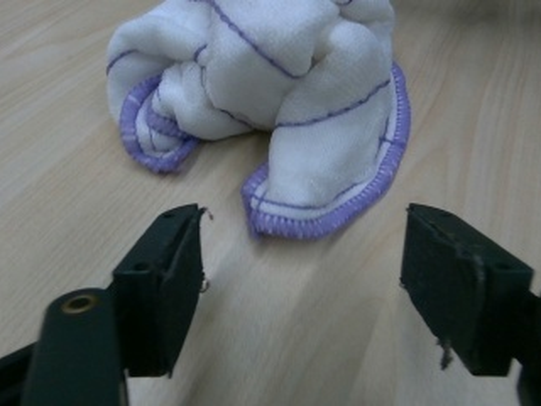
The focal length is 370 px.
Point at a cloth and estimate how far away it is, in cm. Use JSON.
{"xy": [227, 68], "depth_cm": 11.9}
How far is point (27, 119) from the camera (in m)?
0.15
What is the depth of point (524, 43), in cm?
20.4
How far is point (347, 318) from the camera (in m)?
0.11
